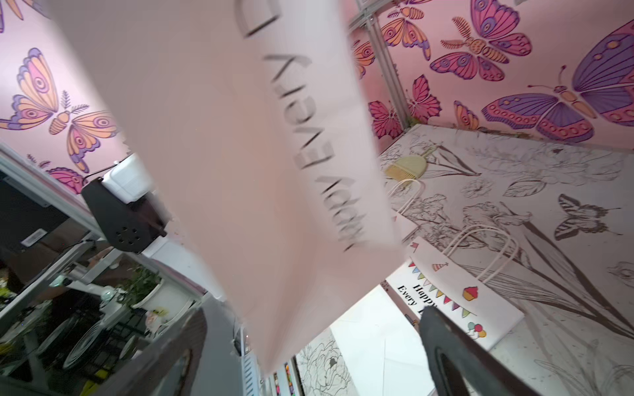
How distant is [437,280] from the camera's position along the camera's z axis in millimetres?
418

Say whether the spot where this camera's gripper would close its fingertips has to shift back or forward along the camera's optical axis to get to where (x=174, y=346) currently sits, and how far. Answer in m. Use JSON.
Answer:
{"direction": "back", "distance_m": 0.019}

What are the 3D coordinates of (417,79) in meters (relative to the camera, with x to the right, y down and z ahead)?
(0.346, -0.351, 0.726)

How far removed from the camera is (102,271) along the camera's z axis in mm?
767

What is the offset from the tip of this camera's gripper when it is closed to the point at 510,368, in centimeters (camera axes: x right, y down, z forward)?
(26.6, 16.7, 20.3)

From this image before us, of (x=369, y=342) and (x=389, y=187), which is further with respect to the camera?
(x=389, y=187)

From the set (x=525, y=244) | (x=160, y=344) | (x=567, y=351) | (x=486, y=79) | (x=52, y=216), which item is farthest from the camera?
(x=52, y=216)

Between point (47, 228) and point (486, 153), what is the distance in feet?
4.16

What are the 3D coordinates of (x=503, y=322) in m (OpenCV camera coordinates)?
(0.284, 0.177, 0.329)

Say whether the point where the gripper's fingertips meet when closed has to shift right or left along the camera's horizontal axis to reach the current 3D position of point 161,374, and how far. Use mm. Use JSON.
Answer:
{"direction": "left", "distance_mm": 48}

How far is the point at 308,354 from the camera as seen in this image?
1.523 ft

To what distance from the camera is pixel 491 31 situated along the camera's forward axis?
0.48 m

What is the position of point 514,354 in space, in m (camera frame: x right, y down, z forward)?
(0.278, 0.205, 0.304)

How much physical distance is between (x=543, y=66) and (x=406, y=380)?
0.60 meters

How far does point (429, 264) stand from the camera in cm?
44.6

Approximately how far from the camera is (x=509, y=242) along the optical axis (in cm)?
38.9

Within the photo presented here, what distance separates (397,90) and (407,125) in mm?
139

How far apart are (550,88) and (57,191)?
3.931ft

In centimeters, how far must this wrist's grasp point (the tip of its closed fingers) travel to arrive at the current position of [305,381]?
44.3

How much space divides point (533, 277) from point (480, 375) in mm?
421

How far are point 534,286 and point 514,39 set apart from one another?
446 millimetres

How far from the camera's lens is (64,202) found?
60.6 cm

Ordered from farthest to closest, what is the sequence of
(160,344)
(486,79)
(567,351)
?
(486,79) → (567,351) → (160,344)

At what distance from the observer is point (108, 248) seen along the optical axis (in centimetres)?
77.4

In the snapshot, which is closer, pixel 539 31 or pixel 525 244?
pixel 525 244

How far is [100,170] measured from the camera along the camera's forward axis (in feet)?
2.06

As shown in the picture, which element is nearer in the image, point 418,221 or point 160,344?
point 160,344
